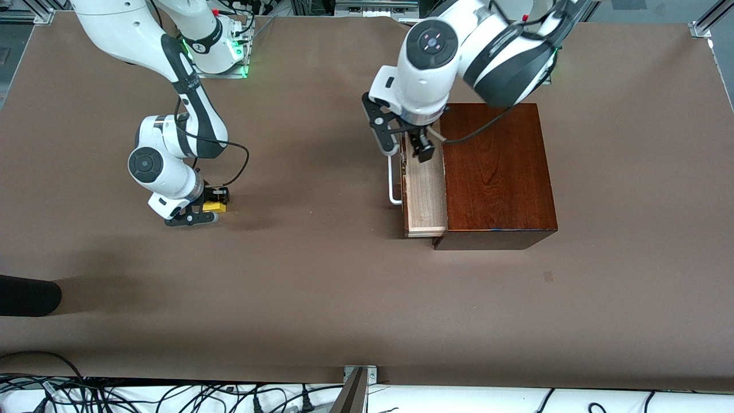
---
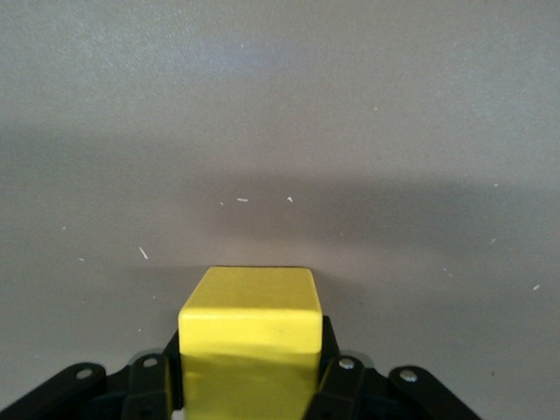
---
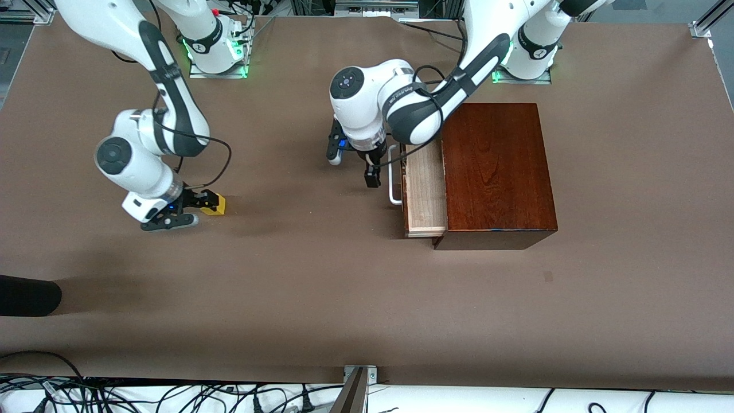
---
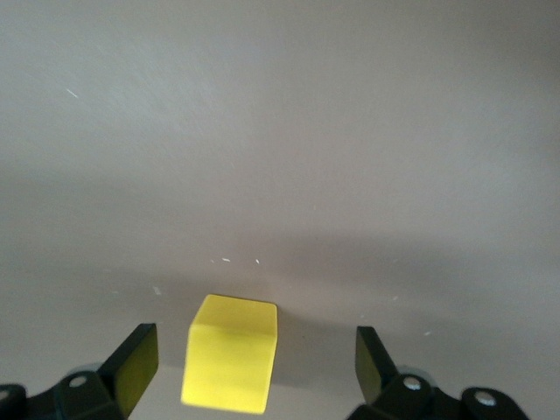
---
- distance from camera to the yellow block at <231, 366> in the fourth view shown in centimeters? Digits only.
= 19.5
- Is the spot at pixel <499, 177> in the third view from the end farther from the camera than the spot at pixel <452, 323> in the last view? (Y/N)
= N
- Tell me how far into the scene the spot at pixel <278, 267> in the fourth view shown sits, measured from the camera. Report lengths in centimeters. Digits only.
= 23.5
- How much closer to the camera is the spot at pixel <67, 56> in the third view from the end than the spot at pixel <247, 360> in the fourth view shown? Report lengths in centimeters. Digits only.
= 5.5
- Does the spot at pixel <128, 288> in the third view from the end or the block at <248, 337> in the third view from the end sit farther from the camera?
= spot at pixel <128, 288> in the third view from the end
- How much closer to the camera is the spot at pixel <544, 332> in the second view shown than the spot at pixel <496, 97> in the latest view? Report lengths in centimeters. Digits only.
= 4.5
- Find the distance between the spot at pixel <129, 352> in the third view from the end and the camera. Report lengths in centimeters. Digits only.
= 17.5
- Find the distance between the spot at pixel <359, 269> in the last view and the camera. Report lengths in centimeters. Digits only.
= 23.4
